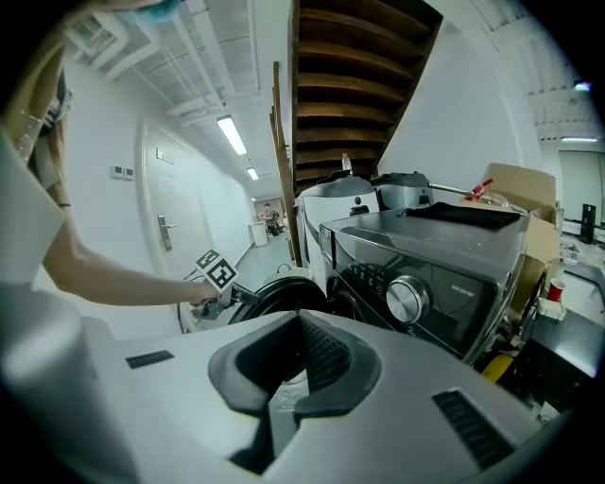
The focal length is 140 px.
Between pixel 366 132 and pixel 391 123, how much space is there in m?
0.33

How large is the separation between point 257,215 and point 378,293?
14.322 ft

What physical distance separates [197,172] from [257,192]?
2395 mm

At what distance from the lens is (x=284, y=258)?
108.64 inches

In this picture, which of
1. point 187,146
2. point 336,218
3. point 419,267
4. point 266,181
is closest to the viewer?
point 419,267

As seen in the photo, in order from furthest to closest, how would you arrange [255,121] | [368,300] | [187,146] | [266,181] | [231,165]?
[266,181], [231,165], [255,121], [187,146], [368,300]

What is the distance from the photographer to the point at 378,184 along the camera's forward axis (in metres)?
1.19

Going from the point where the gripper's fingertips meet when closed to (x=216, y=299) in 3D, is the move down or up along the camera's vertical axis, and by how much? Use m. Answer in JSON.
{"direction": "down", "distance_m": 0.087}

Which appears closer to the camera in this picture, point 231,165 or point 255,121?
point 255,121

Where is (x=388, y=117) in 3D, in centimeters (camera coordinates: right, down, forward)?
(98.2, -136.3, 115.3)

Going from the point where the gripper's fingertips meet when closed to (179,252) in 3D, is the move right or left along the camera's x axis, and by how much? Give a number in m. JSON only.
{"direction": "left", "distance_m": 1.241}

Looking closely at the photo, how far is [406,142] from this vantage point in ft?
3.92

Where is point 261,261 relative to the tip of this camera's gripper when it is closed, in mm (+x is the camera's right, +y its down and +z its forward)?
(-778, 392, 2699)

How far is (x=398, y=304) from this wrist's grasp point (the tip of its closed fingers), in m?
0.16

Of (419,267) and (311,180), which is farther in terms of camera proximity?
(311,180)

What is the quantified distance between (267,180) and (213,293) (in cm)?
427.5

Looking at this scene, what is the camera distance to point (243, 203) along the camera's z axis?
424.7 cm

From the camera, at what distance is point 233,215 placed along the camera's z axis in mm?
3241

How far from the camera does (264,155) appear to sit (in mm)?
3331

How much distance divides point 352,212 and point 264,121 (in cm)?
236.7

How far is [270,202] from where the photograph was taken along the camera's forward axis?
4227mm

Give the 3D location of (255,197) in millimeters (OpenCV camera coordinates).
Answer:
(-1343, -1278, 4109)

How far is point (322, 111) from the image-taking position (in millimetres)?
1044

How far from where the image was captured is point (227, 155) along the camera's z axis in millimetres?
2880

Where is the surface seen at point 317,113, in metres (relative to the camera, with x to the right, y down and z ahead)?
(0.154, -1.141, 1.045)

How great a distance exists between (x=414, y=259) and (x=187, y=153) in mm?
2457

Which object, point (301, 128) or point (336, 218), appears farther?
point (301, 128)
